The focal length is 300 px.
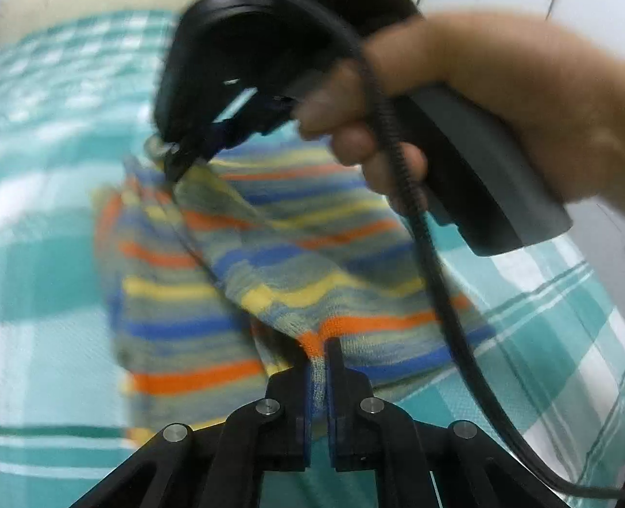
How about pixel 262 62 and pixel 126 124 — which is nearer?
pixel 262 62

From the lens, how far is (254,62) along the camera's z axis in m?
0.091

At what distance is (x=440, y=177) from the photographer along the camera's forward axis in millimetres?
94

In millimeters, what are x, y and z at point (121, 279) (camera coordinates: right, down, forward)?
(-113, 14, 150)

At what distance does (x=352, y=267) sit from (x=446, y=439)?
0.448ft

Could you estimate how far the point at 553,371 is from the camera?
0.182m

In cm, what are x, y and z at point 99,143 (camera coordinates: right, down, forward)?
(-23.6, -12.6, 25.3)

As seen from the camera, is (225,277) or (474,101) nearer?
(474,101)

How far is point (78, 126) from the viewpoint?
10.87 inches

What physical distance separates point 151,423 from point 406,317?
0.155m

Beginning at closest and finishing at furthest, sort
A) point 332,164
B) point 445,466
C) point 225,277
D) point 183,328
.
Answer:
1. point 445,466
2. point 183,328
3. point 225,277
4. point 332,164

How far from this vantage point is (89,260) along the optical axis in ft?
0.524

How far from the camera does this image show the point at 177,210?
197mm

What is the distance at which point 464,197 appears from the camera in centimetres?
9.2

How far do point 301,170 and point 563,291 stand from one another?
0.340 m

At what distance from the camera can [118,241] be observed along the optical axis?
168 millimetres

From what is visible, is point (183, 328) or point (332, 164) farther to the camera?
point (332, 164)

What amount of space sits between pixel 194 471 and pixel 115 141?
1.083ft

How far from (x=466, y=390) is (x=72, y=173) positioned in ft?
1.217

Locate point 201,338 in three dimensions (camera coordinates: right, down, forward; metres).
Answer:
(-0.058, 0.043, 0.144)

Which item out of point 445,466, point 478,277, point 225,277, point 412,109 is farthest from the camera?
point 478,277

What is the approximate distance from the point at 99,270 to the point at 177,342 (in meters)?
0.078

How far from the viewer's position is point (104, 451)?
0.296 feet
